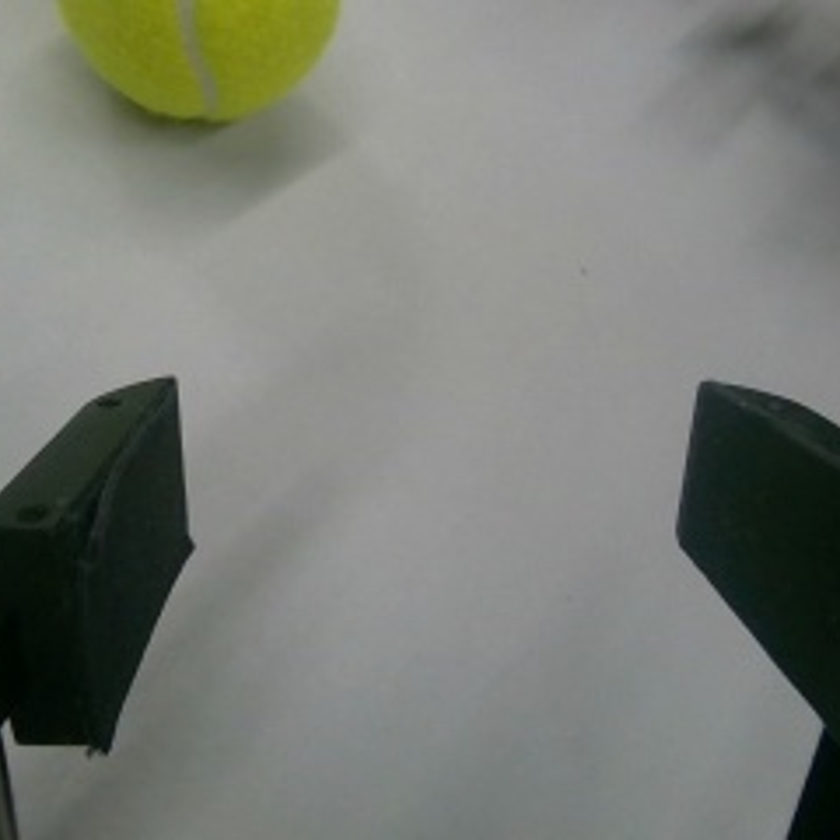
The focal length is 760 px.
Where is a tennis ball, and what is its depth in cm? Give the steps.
Position in the image: (201, 61)
Edge pixels: (89, 61), (313, 61)
Apparent size = 313 - 89 = 224 px
Actual size: about 5.0 cm
Depth = focal length * actual size / apparent size = 760 * 5.0 / 224 = 17.0 cm
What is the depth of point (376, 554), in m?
0.16
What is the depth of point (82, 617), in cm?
6.9
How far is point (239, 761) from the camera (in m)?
0.14
